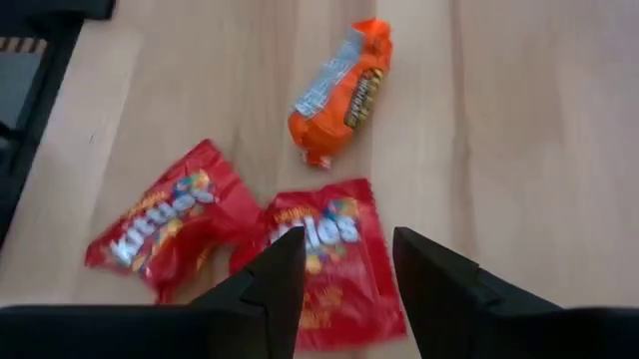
what's the x/y/z offset of the red candy packet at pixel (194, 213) from the fingertips in centimeters? camera axes: x right, y down, z forward (-6.7, -0.4, 3.3)
Give me the position of the orange-wrapped candy, taking the gripper's closed fingertip point as the reference, in centimeters along the camera axes (x right, y down, z forward). (-0.5, -5.2, 3.7)
